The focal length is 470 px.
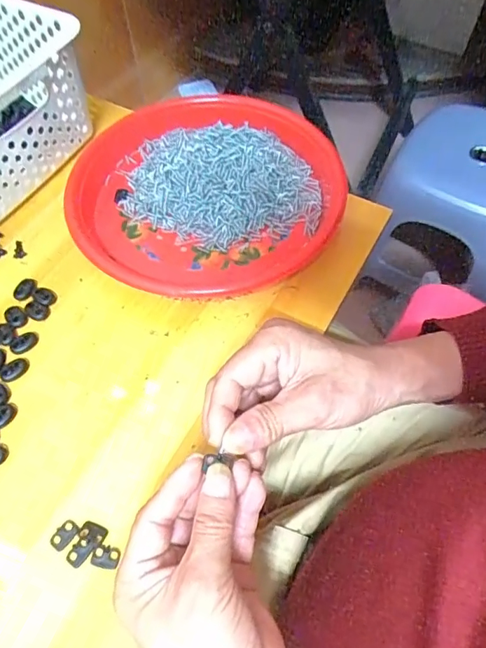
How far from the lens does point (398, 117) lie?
1.293 meters

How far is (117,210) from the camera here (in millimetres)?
447

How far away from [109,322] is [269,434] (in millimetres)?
185

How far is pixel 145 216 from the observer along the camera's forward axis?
440 mm

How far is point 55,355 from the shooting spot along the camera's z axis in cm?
37.7

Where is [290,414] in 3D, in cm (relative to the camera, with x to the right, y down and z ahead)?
(2.8, 5.3, 27.3)

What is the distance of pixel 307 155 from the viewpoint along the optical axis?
0.470 m

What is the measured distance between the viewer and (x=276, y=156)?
462 millimetres

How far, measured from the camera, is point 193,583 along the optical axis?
0.755 feet

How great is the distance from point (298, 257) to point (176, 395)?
0.166m

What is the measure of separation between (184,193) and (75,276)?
12.4 cm

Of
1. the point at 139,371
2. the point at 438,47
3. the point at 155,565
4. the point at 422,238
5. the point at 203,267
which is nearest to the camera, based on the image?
the point at 155,565

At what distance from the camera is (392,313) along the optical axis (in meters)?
0.920

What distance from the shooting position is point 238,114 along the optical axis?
1.632 ft

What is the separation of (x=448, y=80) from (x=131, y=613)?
54.43 inches

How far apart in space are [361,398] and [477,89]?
4.013 feet

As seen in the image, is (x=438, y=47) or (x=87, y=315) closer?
(x=87, y=315)

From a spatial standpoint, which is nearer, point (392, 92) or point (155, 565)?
point (155, 565)

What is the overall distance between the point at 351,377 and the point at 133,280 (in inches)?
7.71

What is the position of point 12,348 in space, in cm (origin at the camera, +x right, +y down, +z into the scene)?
(-18.6, 2.0, 37.8)

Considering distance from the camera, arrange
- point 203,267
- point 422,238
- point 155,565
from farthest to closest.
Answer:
point 422,238 → point 203,267 → point 155,565

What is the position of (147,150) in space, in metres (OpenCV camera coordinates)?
(-0.101, -0.183, 0.493)

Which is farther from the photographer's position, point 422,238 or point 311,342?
point 422,238
